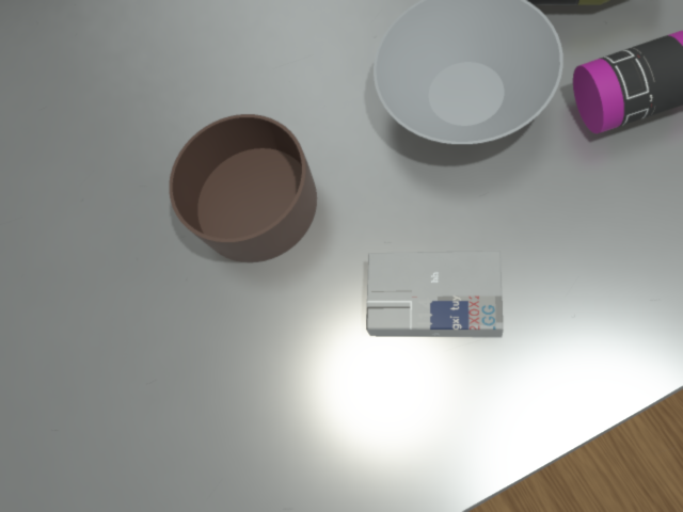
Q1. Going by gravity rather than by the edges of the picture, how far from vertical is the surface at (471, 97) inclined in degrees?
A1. about 90°

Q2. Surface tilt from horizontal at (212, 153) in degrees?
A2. about 87°

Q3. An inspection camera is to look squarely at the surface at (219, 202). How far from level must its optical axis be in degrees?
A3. about 90°

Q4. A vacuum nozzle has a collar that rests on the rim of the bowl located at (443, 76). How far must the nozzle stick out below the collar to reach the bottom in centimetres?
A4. about 4.2 centimetres

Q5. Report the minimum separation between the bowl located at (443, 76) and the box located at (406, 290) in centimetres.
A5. about 7.8 centimetres

